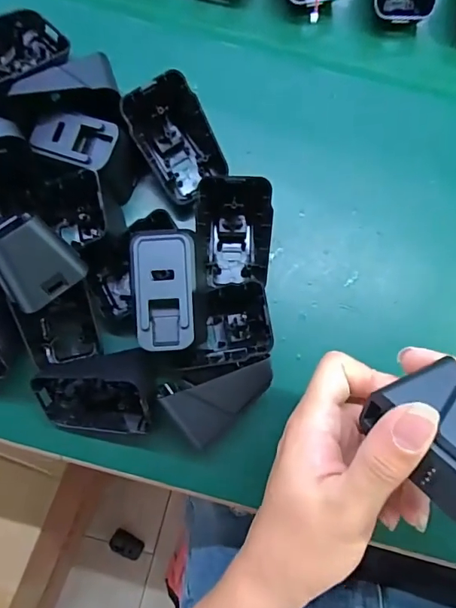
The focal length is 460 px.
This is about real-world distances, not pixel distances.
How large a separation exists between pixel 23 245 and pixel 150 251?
0.063 metres

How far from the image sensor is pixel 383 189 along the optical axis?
1.075 feet

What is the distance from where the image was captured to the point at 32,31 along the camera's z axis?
325 millimetres

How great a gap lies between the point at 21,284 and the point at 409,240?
24.6 cm

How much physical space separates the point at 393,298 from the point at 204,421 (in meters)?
0.150

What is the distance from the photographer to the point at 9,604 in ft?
1.797

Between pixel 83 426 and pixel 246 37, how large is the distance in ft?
0.952

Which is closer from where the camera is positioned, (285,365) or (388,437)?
(388,437)

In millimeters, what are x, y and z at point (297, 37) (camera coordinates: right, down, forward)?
(50, -188, 357)

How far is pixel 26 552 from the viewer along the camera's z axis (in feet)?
1.838

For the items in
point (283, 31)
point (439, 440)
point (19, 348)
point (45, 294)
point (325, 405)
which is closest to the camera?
point (439, 440)

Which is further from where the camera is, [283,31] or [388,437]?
[283,31]

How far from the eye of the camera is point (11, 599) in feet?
1.803

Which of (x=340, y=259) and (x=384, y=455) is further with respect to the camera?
(x=340, y=259)

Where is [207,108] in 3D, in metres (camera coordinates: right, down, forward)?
(-0.014, -0.128, 0.324)

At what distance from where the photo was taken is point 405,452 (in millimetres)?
176

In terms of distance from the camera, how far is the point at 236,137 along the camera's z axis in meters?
0.324

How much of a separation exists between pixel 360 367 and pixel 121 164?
185 millimetres

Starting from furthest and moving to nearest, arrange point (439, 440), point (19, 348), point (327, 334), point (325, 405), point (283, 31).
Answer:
point (283, 31), point (327, 334), point (19, 348), point (325, 405), point (439, 440)

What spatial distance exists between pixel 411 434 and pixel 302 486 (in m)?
0.054

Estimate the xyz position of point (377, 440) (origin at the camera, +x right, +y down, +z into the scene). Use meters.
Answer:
(0.060, 0.056, 0.182)

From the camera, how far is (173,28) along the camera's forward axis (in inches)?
13.94

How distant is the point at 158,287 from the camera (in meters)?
0.245
